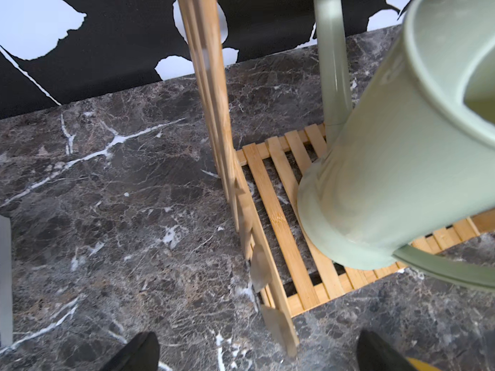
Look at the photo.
forward reach from the gripper tips to the orange-brown bamboo shelf rack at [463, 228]: 19 centimeters
side shift to align with the orange-brown bamboo shelf rack: right by 26 centimeters
